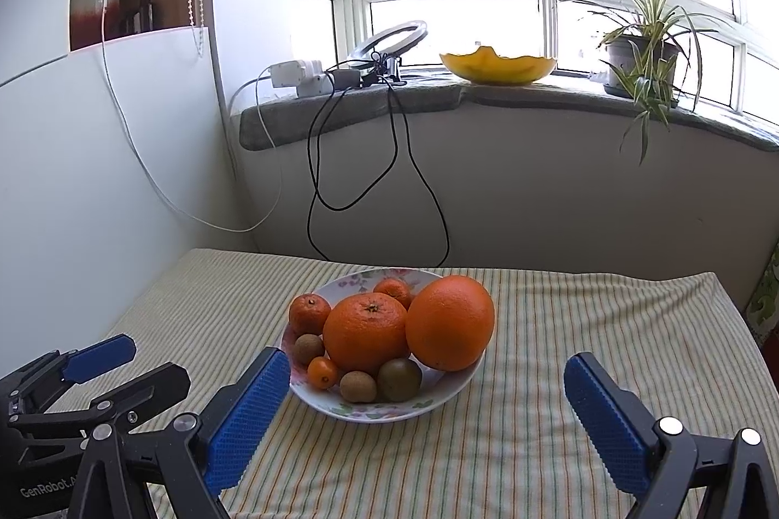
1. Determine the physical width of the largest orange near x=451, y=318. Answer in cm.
6.1
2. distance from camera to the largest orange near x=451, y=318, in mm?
217
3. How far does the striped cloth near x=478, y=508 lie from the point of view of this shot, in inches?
6.6
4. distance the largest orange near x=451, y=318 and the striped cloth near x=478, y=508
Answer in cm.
13.0
